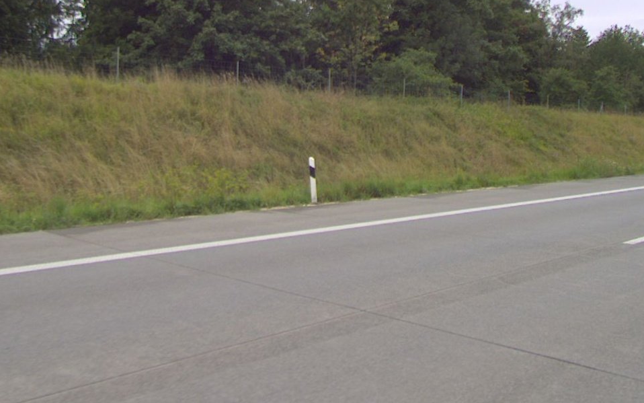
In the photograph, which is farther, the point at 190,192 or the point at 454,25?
the point at 454,25

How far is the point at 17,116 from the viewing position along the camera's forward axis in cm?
1672

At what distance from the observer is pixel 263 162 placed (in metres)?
19.9

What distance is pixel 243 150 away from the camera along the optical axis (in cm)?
2042

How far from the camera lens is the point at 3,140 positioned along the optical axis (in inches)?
611

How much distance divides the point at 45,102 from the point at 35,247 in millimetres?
10243

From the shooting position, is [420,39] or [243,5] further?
[420,39]

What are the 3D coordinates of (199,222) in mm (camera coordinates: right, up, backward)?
(-2140, -350, -11553)

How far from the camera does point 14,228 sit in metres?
10.3

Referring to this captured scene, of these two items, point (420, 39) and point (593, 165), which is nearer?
point (593, 165)

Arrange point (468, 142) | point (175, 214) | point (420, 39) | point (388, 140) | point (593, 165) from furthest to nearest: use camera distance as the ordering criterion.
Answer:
point (420, 39), point (468, 142), point (593, 165), point (388, 140), point (175, 214)

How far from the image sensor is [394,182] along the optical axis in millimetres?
19053

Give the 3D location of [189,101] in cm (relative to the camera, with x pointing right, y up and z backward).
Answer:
(-436, 318, -2158)

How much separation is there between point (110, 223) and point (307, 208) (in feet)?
14.3

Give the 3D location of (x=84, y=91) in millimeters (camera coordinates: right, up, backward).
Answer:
(-7139, 3147, -19290)

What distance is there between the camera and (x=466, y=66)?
1854 inches

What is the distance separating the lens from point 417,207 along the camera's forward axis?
1440 centimetres

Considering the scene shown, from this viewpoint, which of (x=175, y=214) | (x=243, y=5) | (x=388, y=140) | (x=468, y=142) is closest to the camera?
(x=175, y=214)

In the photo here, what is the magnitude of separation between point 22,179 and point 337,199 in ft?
24.3

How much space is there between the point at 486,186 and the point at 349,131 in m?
6.49

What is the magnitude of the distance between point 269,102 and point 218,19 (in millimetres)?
9516

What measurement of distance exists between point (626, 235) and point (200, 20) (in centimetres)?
2604

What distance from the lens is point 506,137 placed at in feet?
112
